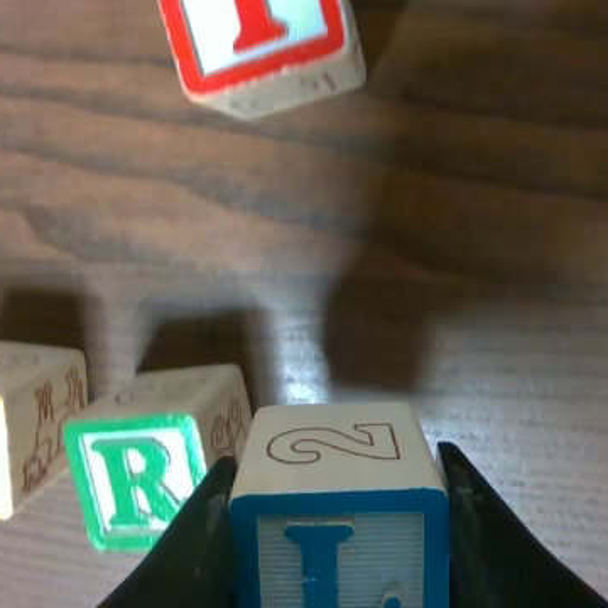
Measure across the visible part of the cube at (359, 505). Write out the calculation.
True span ≈ 3.0 cm
Endpoints: (230, 505), (448, 505)
Span in pixels = 448 - 230 = 218 px
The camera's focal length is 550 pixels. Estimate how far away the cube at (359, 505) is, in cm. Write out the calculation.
Depth = focal length * true span / span in pixels = 550 * 3.0 / 218 = 7.6 cm
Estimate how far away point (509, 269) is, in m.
0.119
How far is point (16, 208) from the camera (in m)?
0.137
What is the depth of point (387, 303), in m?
0.125
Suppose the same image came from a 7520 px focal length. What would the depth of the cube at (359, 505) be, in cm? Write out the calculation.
Depth = focal length * true span / span in pixels = 7520 * 3.0 / 218 = 103.5 cm
